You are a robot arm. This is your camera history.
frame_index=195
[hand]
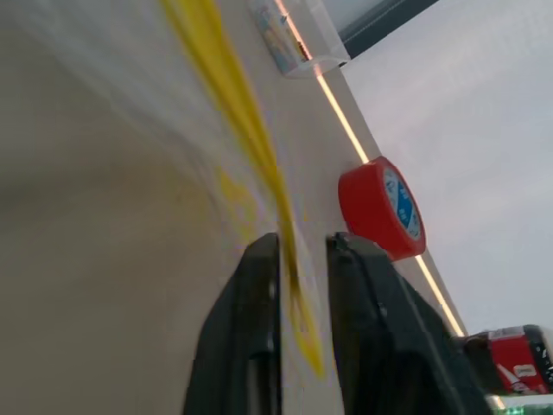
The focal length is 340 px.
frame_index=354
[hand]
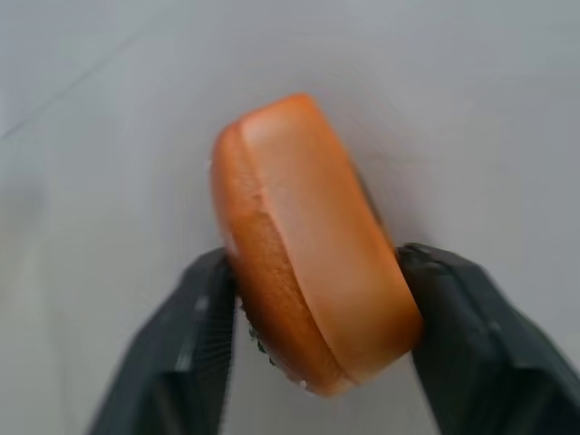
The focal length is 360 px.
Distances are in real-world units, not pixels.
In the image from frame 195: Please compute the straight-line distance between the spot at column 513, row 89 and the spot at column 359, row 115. 280 millimetres
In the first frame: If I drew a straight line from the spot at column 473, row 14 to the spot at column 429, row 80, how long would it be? 126 millimetres
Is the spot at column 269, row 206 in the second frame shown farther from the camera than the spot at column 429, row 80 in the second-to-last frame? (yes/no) no
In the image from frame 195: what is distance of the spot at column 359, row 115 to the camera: 570 millimetres
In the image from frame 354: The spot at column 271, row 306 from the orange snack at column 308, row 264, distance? 12 millimetres
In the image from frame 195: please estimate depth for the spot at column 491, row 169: 635 millimetres
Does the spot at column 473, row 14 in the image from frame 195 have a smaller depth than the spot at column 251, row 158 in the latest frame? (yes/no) no
